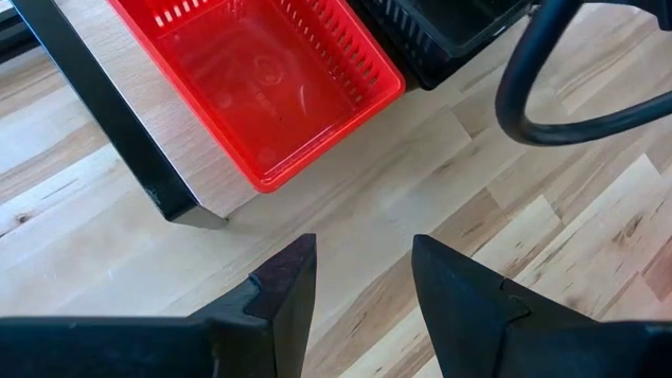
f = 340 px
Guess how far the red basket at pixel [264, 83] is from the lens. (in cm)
Approx. 27.1 centimetres
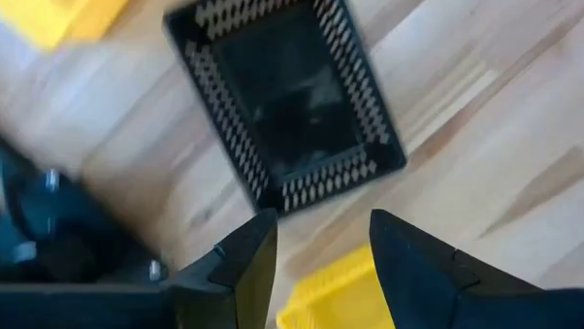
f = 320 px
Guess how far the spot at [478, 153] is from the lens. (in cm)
Approx. 27.2 centimetres
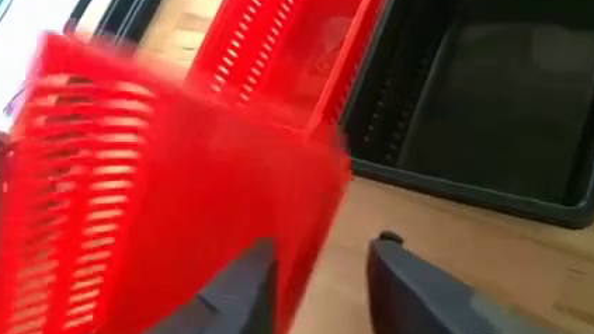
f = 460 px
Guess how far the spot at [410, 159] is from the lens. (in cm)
Approx. 31.6 centimetres
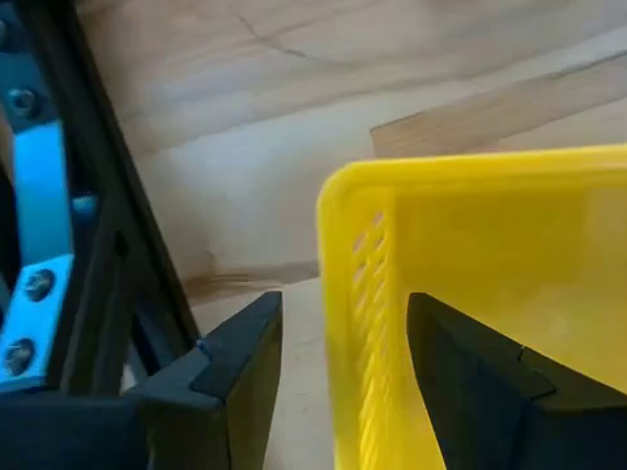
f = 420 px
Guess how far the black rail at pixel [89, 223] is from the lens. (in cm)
Approx. 12.7 centimetres
